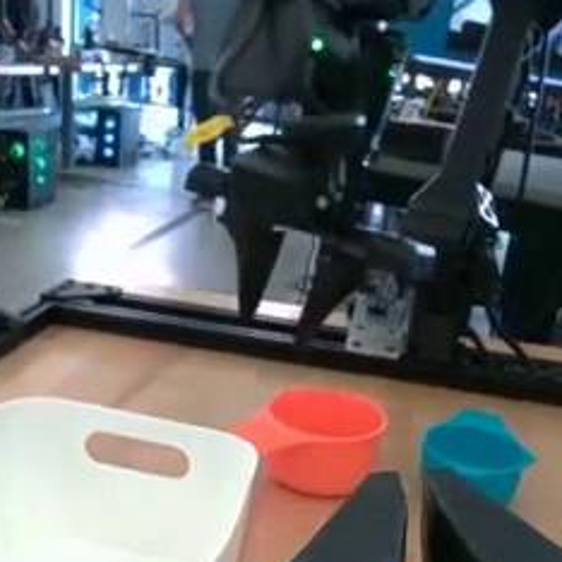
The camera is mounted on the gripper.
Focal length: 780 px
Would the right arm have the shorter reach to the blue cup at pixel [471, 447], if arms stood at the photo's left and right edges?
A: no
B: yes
B

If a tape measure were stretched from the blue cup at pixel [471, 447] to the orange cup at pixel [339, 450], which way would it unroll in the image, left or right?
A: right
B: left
B

